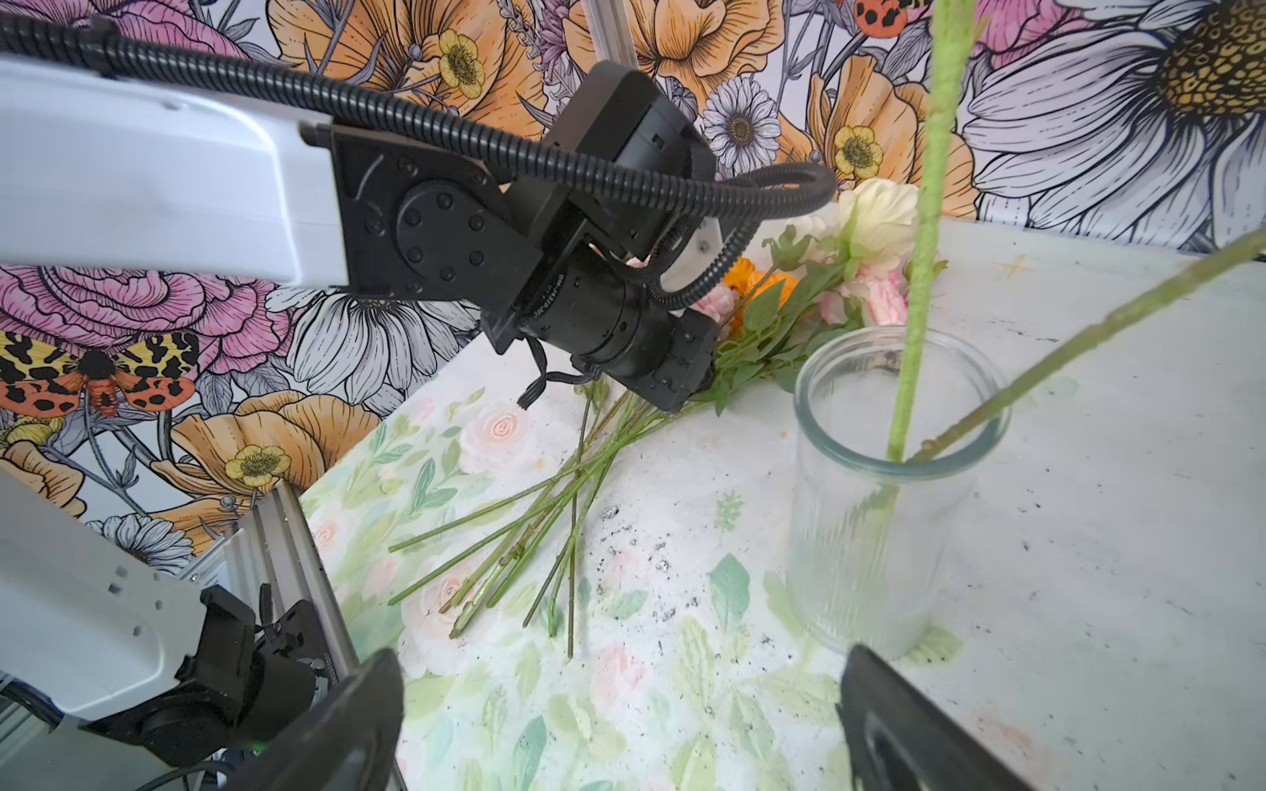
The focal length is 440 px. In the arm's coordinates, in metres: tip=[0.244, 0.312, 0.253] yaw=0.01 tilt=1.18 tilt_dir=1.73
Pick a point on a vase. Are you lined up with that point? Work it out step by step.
Vase: at (884, 521)
Going straight down, the gripper lands at: (747, 758)
Gap right in the picture: about 0.081 m
Gap up in the picture: about 0.057 m
Picture right, in the arm's axes = (cos(yaw), sin(yaw)) = (cos(0.01), sin(0.01)) = (1.000, 0.010)
Picture up, in the arm's axes = (-sin(yaw), cos(yaw)) = (-0.010, 1.000)
Move = gap right * picture right + gap up * picture up = 0.081 * (1.000, 0.010) + 0.057 * (-0.010, 1.000) = (0.080, 0.058) m
Goal = tip + move = (0.244, 0.312) + (0.080, 0.058) = (0.324, 0.370) m
Length of the move = sqrt(0.080^2 + 0.058^2) = 0.099 m
Lined up (within 0.02 m)? 0.099 >= 0.02, so no
